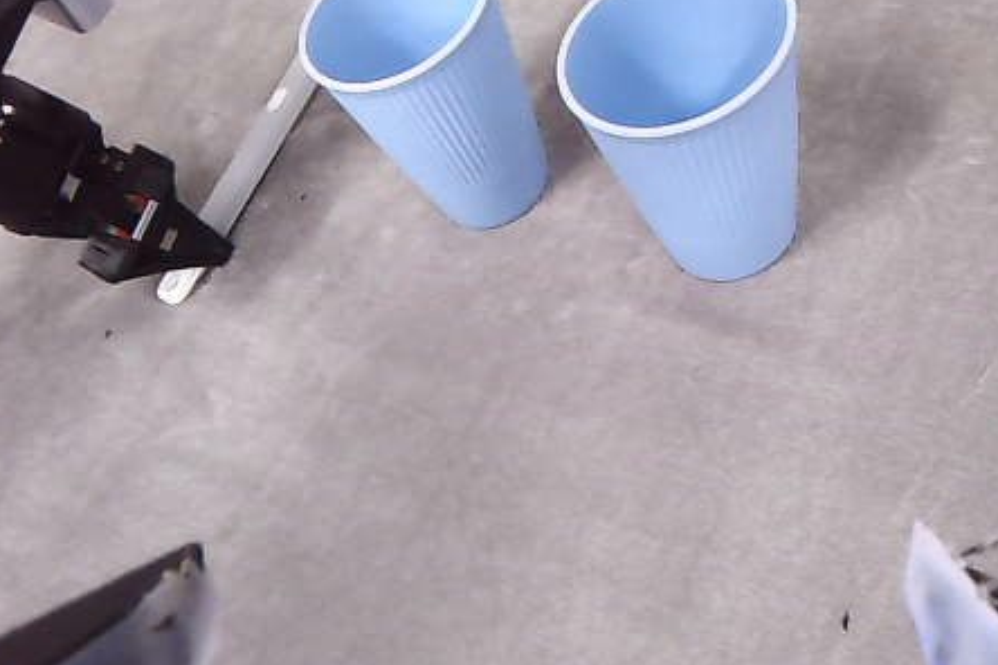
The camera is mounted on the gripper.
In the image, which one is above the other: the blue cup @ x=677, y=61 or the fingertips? the blue cup @ x=677, y=61
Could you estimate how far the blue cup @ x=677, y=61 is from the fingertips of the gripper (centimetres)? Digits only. 29.9
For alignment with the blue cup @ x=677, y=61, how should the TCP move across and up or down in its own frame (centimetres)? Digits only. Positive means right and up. (4.1, 4.5)
